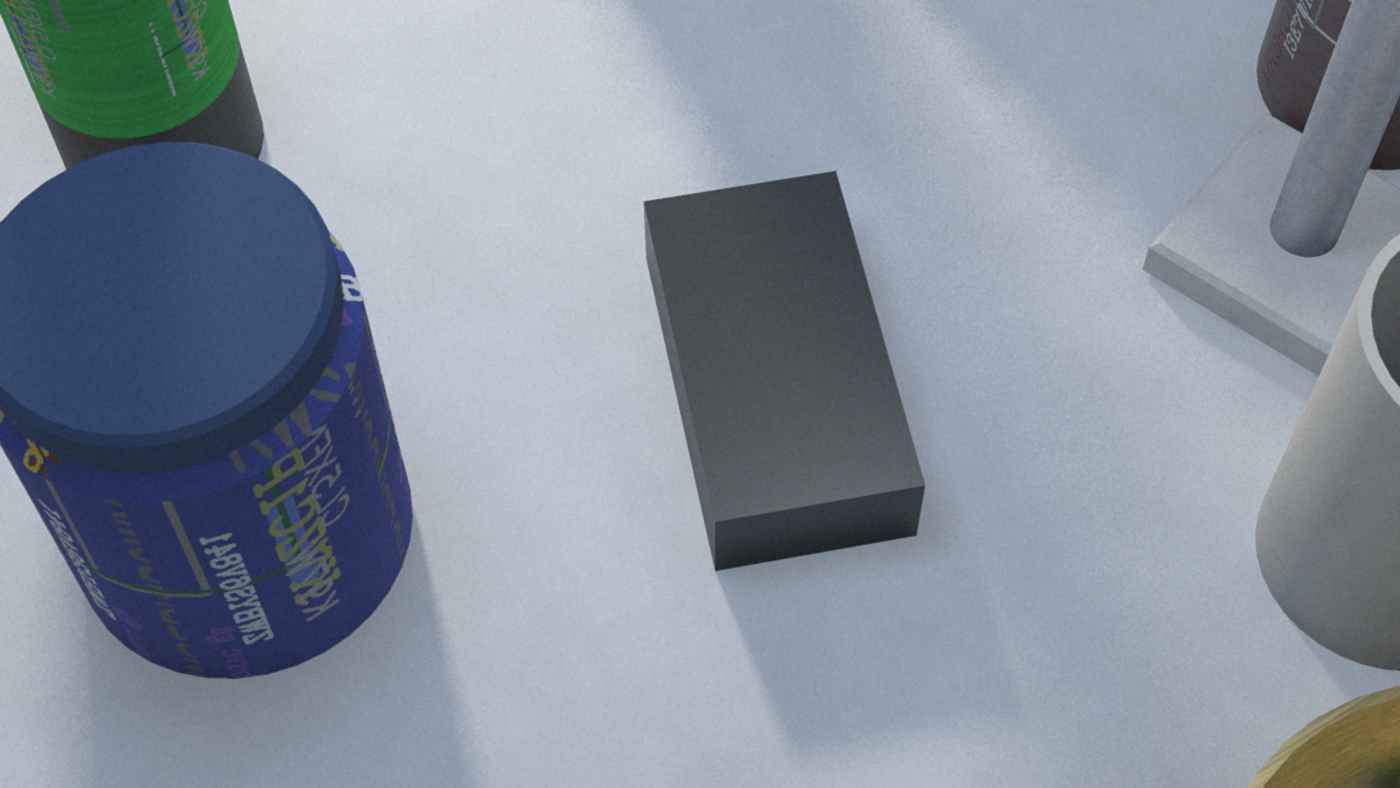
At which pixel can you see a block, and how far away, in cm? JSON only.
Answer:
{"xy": [781, 372], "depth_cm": 57.3}

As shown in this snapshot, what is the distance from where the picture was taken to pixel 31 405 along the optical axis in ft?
1.512

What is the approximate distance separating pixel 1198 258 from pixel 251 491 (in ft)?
0.920

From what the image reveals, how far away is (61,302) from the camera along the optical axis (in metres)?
0.475

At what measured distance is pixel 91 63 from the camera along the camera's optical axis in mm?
573

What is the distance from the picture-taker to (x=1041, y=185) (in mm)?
640

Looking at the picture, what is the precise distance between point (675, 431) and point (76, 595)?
167 mm

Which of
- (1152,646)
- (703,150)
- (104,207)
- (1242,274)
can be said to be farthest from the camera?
(703,150)

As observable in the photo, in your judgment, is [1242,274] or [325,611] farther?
[1242,274]

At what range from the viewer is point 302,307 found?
47.4 centimetres

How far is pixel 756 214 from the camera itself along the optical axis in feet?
1.970

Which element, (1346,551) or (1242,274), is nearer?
(1346,551)

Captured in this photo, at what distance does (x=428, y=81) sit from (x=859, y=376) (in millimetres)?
180

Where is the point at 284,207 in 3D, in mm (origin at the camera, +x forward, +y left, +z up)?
(488, 95, 42)

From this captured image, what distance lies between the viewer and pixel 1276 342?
60.4cm

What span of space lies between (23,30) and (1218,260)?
0.334 meters

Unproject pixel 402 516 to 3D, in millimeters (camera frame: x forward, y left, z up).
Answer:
(559, 78, -32)

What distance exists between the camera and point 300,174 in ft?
2.113
